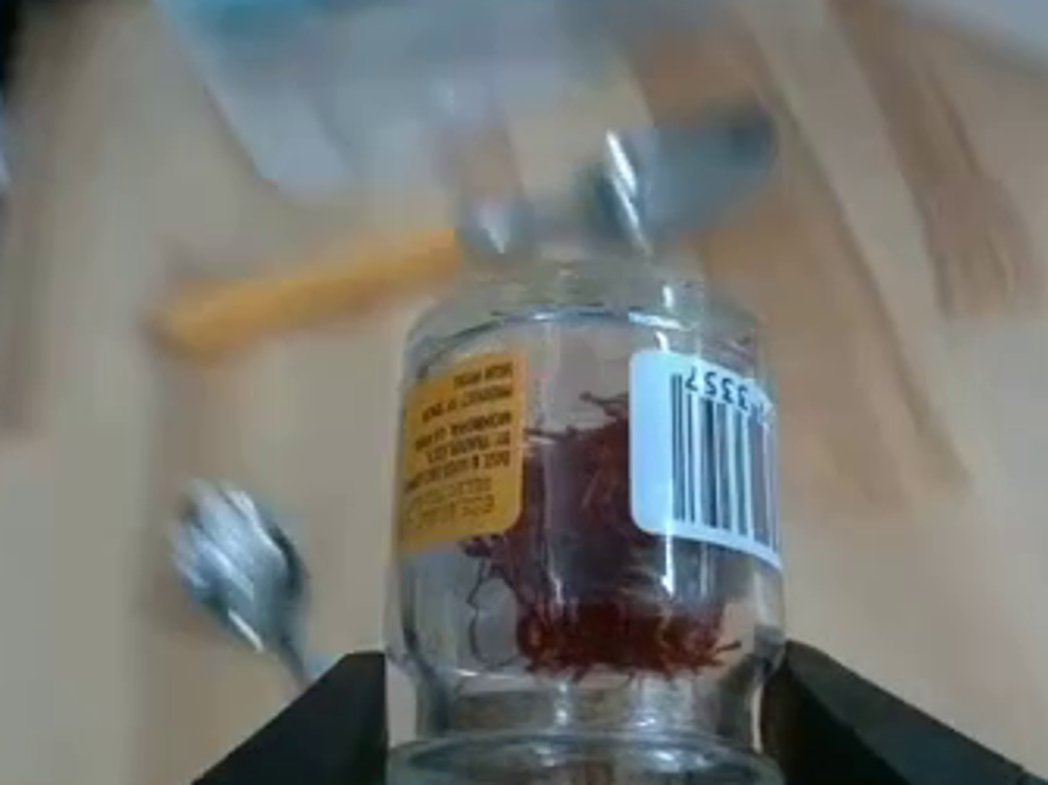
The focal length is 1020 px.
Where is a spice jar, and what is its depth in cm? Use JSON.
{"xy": [583, 617], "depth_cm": 8.7}
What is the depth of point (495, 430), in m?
0.093
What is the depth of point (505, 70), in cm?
33.0
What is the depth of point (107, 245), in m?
0.346
